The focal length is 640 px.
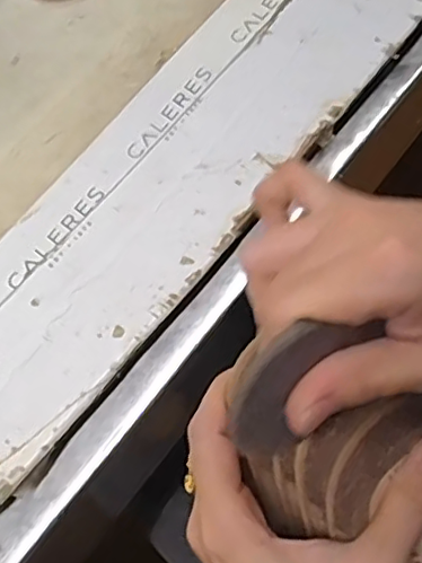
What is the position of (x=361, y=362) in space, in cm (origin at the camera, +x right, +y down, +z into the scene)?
(5.0, 2.6, 21.4)

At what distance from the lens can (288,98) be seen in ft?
1.181

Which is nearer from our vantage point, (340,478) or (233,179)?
(340,478)

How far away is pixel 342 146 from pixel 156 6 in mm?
146

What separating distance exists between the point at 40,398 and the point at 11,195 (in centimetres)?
11.3

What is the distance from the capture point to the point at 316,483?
250 mm

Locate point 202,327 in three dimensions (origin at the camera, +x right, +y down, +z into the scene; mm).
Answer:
(-4, 24, 347)

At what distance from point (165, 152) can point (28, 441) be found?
166mm

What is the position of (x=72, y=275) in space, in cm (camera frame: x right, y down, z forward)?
(-7.2, -0.4, 33.9)

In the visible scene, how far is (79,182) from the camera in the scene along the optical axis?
357mm

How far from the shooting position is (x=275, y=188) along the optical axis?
24.6cm

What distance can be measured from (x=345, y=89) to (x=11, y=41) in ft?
0.679

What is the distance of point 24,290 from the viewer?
13.38 inches

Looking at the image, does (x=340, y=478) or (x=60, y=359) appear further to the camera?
(x=60, y=359)

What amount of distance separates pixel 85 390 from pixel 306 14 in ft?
0.823

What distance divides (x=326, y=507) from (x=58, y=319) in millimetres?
161

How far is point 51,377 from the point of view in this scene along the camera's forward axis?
0.327 meters

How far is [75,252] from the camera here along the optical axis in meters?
0.344

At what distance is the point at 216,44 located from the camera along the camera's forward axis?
1.219 ft

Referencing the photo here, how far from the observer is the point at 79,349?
330mm
